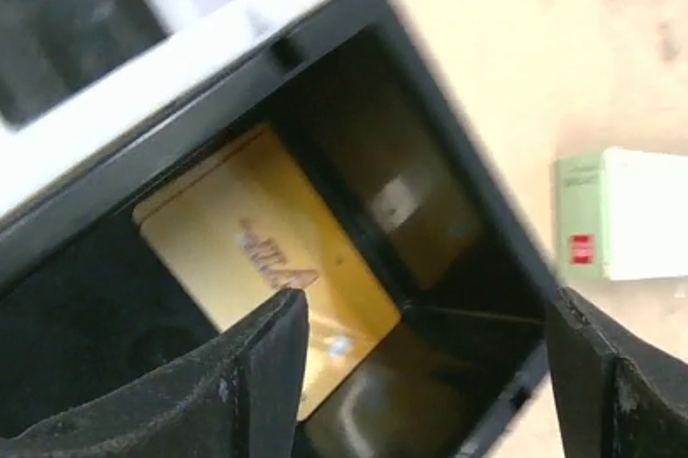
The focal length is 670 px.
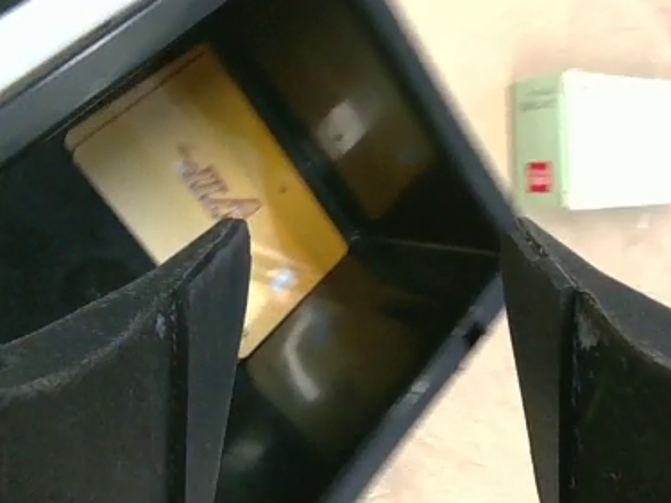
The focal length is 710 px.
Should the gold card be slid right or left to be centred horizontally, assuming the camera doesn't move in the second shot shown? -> right
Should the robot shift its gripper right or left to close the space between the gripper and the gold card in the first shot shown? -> left
